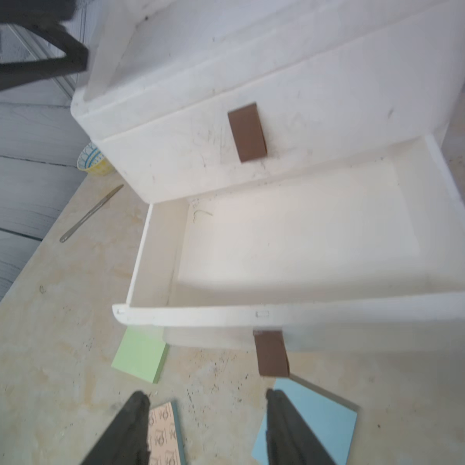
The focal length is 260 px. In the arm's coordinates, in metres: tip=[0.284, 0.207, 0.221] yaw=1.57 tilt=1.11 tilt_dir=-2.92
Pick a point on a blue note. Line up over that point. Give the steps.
Blue note: pixel (321, 419)
Spot straight below the gripper: (303, 419)
Offset right in the image: about 0.016 m
Offset up in the image: about 0.000 m
Image right, in the arm's axes = (cos(yaw), sin(yaw)) = (cos(1.57), sin(1.57)) = (0.001, 1.000)
Image up, in the arm's axes = (-sin(yaw), cos(yaw)) = (-1.000, 0.001)
Move = offset right * image right + offset up * image up = 0.016 * (0.001, 1.000) + 0.000 * (-1.000, 0.001) = (0.000, 0.016) m
Target = tip + move = (0.284, 0.207) + (0.000, 0.016) = (0.284, 0.223) m
Distance to move = sqrt(0.000^2 + 0.016^2) = 0.016 m
Lined up to begin with (within 0.02 m)? 0.016 < 0.02, so yes
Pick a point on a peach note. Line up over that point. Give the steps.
Peach note: pixel (164, 426)
Spot straight below the gripper: (303, 419)
Offset right in the image: about -0.154 m
Offset up in the image: about -0.006 m
Image right, in the arm's axes = (cos(yaw), sin(yaw)) = (cos(1.57), sin(1.57)) = (0.001, 1.000)
Image up, in the arm's axes = (-sin(yaw), cos(yaw)) = (-1.000, 0.001)
Move = offset right * image right + offset up * image up = -0.154 * (0.001, 1.000) + (-0.006) * (-1.000, 0.001) = (0.006, -0.154) m
Target = tip + move = (0.284, 0.207) + (0.006, -0.154) = (0.290, 0.053) m
Distance to move = sqrt(0.006^2 + (-0.154)^2) = 0.154 m
Lined up to begin with (within 0.02 m)? 0.154 >= 0.02, so no
